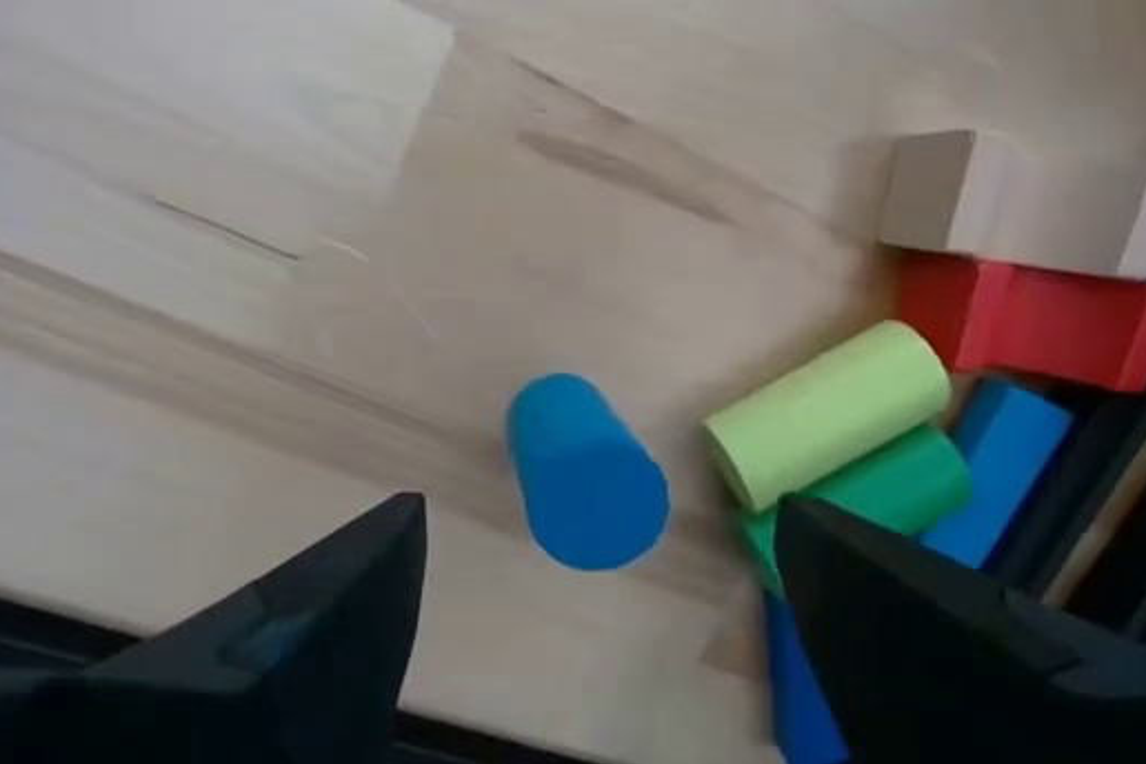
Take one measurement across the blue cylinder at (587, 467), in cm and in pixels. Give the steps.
Actual size ≈ 2.8 cm
Endpoints: (527, 514), (630, 434)
Size in the image = √((630 − 527)² + (514 − 434)²) = 130 px
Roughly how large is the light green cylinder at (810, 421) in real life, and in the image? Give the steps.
Actual size ≈ 6.4 cm
Endpoints: (722, 470), (933, 355)
Size in the image = √((933 − 722)² + (470 − 355)²) = 240 px
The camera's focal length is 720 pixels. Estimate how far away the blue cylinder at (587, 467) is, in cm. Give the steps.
Distance = focal length × actual size ÷ size in the image = 720 × 2.8 ÷ 130 = 15.5 cm
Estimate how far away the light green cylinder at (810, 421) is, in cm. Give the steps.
Distance = focal length × actual size ÷ size in the image = 720 × 6.4 ÷ 240 = 19.2 cm
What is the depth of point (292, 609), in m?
0.065
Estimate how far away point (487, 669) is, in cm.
23.9
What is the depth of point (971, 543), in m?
0.225
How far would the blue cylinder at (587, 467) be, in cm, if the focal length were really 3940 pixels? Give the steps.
Distance = focal length × actual size ÷ size in the image = 3940 × 2.8 ÷ 130 = 84.9 cm
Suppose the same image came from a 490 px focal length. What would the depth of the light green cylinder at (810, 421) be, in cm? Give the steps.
Distance = focal length × actual size ÷ size in the image = 490 × 6.4 ÷ 240 = 13.1 cm
